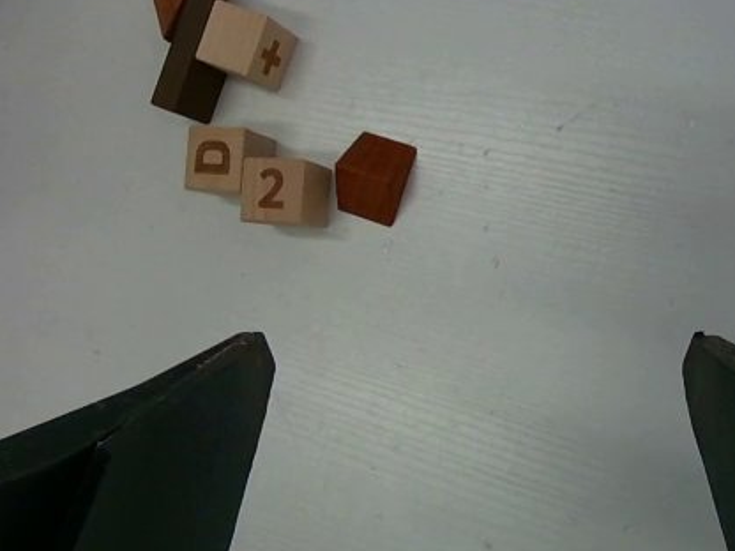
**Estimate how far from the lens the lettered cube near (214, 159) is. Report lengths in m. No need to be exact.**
Roughly 0.32 meters

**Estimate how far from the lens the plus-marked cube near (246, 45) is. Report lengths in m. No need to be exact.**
Roughly 0.32 meters

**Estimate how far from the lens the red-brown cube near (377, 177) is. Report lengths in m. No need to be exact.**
Roughly 0.31 meters

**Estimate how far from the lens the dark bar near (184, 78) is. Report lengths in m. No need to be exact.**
Roughly 0.33 meters

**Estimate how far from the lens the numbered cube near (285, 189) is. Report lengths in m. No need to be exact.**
Roughly 0.31 meters

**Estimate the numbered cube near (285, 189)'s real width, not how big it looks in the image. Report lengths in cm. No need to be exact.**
Roughly 4 centimeters

